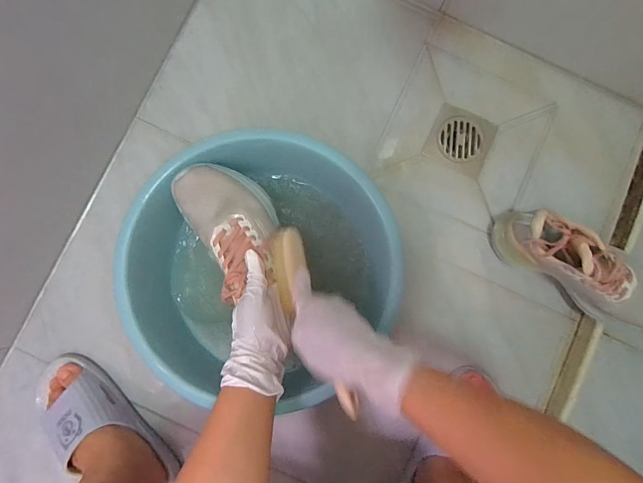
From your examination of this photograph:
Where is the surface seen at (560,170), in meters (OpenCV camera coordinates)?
(0.398, -0.118, 0.553)

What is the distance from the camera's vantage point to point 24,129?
422mm

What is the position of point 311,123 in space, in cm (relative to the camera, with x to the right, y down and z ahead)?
(-1.7, -19.7, 55.6)

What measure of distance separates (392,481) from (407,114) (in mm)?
577

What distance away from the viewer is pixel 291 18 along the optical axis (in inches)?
22.41

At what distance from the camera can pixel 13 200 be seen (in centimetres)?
43.7

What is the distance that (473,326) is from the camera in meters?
0.53

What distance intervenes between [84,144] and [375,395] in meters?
0.52

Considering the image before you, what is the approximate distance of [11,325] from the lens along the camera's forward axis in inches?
19.29

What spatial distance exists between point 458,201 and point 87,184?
0.59m

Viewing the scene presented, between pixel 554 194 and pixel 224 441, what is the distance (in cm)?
59.0

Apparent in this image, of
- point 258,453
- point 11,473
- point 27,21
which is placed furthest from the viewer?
point 11,473

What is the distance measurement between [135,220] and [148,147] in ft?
0.67

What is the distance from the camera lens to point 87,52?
1.502ft

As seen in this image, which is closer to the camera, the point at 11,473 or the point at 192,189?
the point at 192,189

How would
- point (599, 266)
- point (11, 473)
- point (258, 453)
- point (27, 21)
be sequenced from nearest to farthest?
point (258, 453) < point (27, 21) < point (599, 266) < point (11, 473)

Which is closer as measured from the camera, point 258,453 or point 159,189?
point 258,453

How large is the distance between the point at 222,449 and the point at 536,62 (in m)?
0.72

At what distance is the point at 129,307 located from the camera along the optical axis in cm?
38.6

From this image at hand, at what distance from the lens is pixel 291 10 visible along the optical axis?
1.870ft

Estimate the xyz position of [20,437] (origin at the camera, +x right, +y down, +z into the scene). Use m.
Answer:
(-0.456, 0.296, 0.503)

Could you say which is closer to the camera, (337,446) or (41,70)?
(41,70)

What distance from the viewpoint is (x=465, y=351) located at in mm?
521
